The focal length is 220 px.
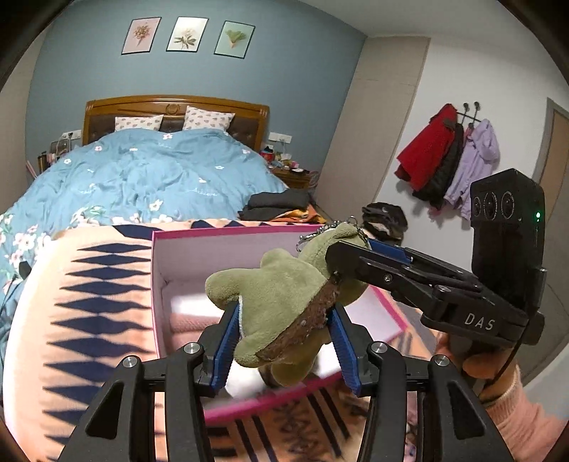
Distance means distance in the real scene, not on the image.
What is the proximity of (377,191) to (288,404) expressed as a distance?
6.133 ft

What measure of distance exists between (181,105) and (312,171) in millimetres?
1568

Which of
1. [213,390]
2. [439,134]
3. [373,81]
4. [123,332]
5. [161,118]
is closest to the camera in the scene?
[213,390]

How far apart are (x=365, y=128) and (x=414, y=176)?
819 millimetres

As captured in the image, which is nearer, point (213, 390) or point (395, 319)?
point (213, 390)

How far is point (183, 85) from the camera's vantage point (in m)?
1.328

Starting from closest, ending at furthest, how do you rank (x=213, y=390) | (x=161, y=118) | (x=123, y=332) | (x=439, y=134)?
(x=213, y=390)
(x=123, y=332)
(x=439, y=134)
(x=161, y=118)

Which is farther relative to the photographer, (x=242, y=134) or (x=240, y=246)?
(x=242, y=134)

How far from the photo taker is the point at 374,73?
1.479m

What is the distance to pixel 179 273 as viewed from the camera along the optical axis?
1.039 feet

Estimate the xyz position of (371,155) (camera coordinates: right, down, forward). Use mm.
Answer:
(771, -866, 1741)

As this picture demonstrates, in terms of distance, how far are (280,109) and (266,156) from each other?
502 mm

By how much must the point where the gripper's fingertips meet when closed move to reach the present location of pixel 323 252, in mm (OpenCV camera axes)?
(25, -33, 11)

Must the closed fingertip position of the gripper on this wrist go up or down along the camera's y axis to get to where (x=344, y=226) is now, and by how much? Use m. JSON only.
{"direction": "up", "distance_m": 0.051}

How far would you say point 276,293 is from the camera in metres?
0.114

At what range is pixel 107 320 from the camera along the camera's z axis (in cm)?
22.5

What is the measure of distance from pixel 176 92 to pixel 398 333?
213.5 centimetres

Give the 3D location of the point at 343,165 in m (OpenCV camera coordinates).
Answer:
(0.582, -0.877, 2.086)

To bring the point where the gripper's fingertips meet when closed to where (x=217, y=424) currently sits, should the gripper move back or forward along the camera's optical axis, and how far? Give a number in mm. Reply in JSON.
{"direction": "forward", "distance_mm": 51}

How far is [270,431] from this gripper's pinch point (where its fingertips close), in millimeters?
187

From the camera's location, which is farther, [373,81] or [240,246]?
[373,81]

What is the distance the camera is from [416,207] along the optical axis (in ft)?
4.739

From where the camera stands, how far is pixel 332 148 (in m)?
2.182

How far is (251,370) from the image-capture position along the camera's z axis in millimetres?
213

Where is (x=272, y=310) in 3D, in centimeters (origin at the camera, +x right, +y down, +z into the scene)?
(-0.7, 3.1, 10.9)

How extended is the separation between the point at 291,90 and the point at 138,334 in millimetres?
2217

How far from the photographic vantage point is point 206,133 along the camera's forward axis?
4.434 ft
